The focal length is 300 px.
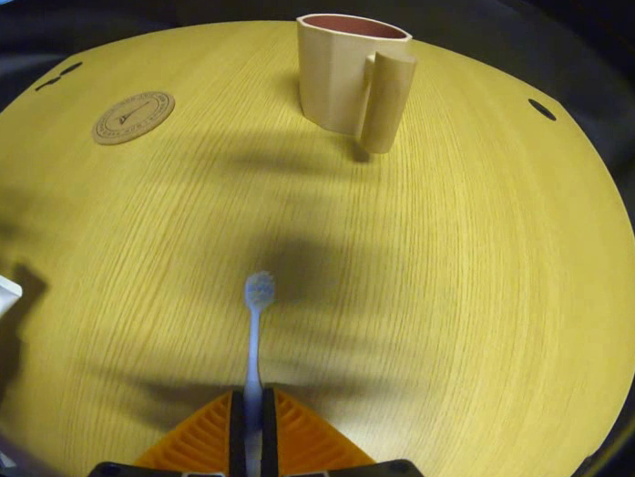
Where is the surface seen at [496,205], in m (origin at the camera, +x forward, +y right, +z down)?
(0.197, 0.141, -0.033)

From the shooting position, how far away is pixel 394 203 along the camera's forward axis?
0.612ft

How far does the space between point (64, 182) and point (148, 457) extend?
9.96 inches

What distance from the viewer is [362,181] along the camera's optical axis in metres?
0.193

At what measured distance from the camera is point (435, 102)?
0.256m

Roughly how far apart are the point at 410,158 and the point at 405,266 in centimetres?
9.8

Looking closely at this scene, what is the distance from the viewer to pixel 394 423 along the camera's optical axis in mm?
124

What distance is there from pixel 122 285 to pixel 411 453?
207 mm

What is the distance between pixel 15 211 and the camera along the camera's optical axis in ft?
0.547

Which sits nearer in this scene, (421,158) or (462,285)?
(462,285)

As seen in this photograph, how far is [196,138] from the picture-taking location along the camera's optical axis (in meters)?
0.206

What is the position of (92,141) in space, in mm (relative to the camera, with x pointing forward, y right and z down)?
(207, -205, -116)

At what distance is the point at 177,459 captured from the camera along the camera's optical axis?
61 millimetres

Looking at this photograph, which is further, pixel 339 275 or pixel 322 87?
pixel 322 87

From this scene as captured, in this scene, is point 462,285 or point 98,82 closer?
point 462,285

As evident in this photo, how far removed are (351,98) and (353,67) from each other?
0.097 feet

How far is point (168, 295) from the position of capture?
14.7 cm
